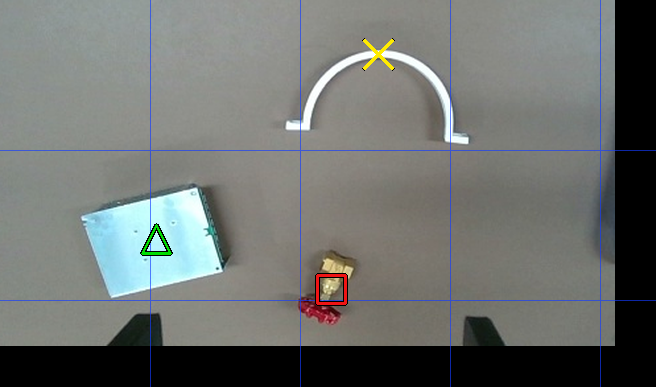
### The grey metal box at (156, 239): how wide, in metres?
The width across the grey metal box at (156, 239) works out to 0.134 meters.

